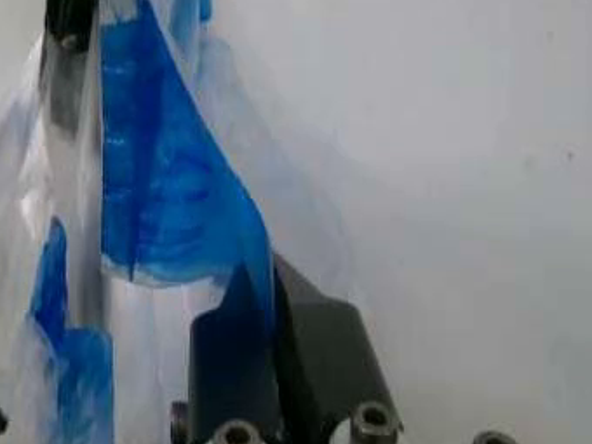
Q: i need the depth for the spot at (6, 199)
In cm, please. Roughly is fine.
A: About 33cm.
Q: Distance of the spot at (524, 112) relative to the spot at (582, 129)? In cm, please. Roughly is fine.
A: About 3cm.
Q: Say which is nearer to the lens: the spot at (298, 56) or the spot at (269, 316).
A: The spot at (269, 316).
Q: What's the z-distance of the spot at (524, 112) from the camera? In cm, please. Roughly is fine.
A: About 32cm.
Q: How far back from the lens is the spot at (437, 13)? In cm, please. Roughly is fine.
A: About 31cm.
